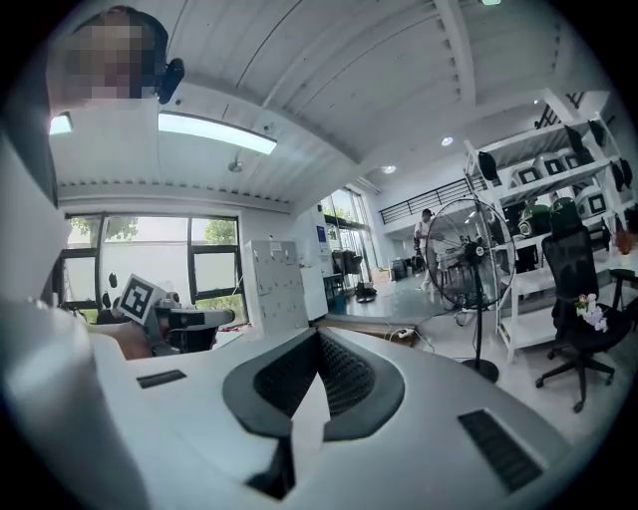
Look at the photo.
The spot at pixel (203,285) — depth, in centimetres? The depth is 232.9cm.
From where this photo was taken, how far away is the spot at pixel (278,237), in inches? The camera is 127.8in from the spot at pixel (278,237).
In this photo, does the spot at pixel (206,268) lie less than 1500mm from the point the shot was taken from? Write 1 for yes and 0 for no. 0
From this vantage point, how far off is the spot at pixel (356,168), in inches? Looks like 90.1in.
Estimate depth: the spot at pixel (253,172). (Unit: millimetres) About 2218mm.
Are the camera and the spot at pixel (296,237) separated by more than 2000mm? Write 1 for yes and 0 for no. 1
